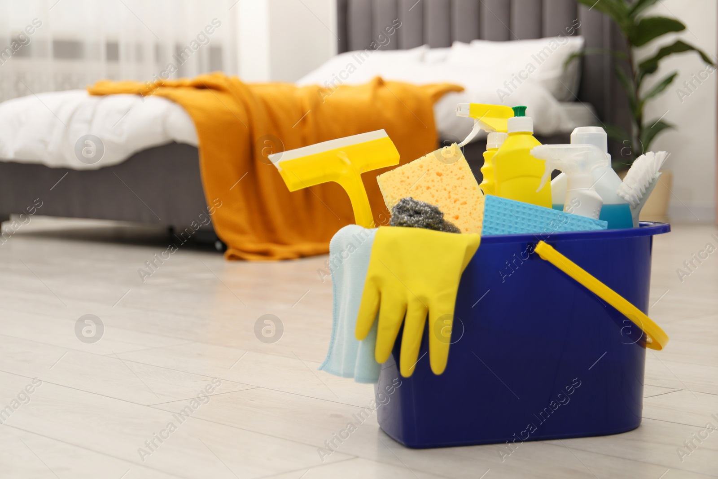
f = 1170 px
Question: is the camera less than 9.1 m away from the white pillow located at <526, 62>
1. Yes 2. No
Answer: 1

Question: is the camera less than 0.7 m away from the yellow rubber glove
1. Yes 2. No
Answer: 2

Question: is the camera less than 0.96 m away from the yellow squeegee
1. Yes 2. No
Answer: 2

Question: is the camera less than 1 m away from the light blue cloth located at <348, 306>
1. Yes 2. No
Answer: 2

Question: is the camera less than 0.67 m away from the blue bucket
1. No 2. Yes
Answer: 1

